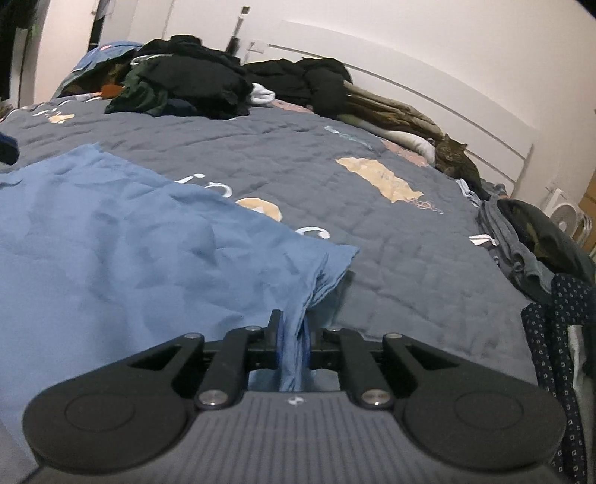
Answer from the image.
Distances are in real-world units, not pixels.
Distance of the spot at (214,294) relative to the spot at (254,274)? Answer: 4 cm
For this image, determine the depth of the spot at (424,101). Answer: 122 cm
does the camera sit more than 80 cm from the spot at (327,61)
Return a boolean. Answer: true
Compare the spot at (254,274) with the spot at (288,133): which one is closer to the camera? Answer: the spot at (254,274)
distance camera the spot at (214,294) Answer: 17 cm
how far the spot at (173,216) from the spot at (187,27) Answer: 230 cm
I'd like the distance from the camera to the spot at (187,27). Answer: 153 cm
